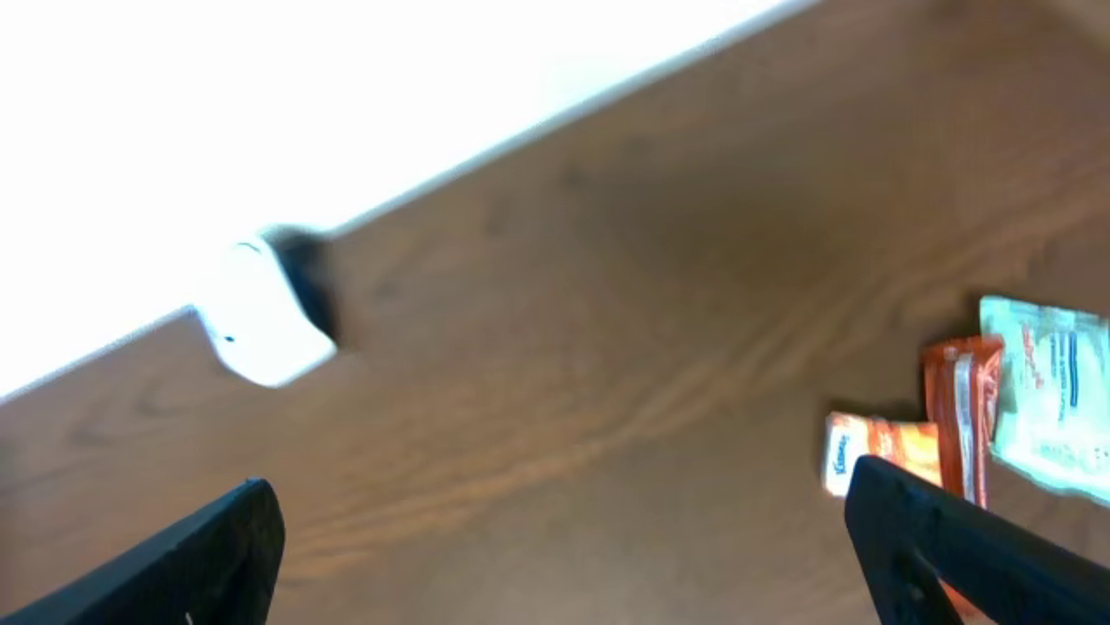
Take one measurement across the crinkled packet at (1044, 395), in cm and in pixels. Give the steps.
Physical size: about 12.4 cm
Edges: (1044, 306), (1044, 486)
Size in the image = 486 - 306 = 180 px
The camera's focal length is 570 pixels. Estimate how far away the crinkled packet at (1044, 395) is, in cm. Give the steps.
Distance from the camera = focal length * physical size / size in the image = 570 * 12.4 / 180 = 39.3 cm
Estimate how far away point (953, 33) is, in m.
0.533
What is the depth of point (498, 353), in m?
0.533
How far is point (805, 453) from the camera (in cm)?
42.5
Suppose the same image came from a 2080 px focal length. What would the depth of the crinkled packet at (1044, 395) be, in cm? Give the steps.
Distance from the camera = focal length * physical size / size in the image = 2080 * 12.4 / 180 = 143.3 cm
